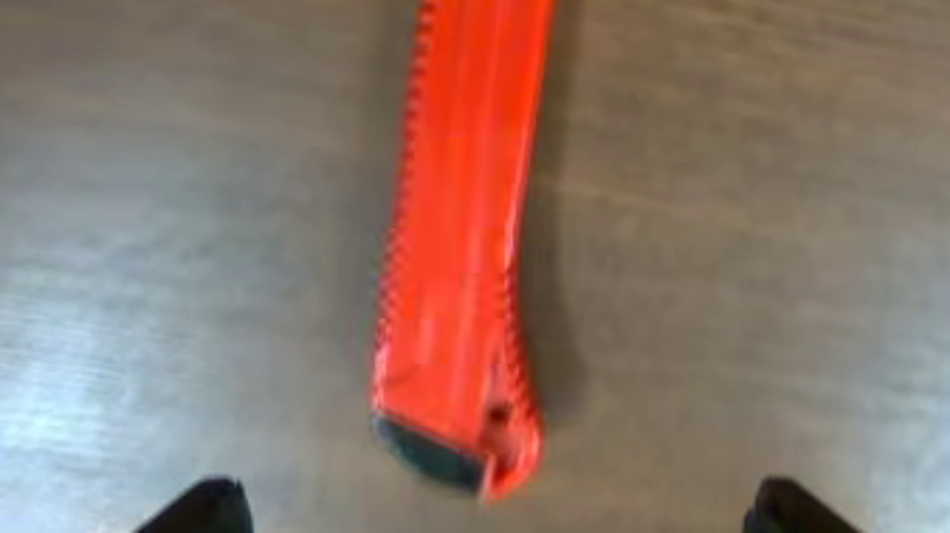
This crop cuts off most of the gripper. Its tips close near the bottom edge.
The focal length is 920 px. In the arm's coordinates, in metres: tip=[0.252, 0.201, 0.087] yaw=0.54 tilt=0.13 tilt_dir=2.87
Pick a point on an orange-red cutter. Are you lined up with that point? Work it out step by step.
Orange-red cutter: at (480, 111)
Going straight down, the gripper lands at: (547, 191)
Offset right in the image ≈ -0.013 m
Offset up in the image ≈ 0.019 m
Image right, in the arm's axes = (cos(yaw), sin(yaw)) = (cos(0.54), sin(0.54)) = (0.858, 0.514)
Image up, in the arm's axes = (-sin(yaw), cos(yaw)) = (-0.514, 0.858)
Move = offset right · image right + offset up · image up = -0.013 · (0.858, 0.514) + 0.019 · (-0.514, 0.858) = (-0.021, 0.010) m
Target = tip + move = (0.252, 0.201) + (-0.021, 0.010) = (0.231, 0.211) m
Distance to move = √((-0.021)² + 0.010²) = 0.023 m
Lined up (within 0.02 m)? 0.023 ≥ 0.02, so no
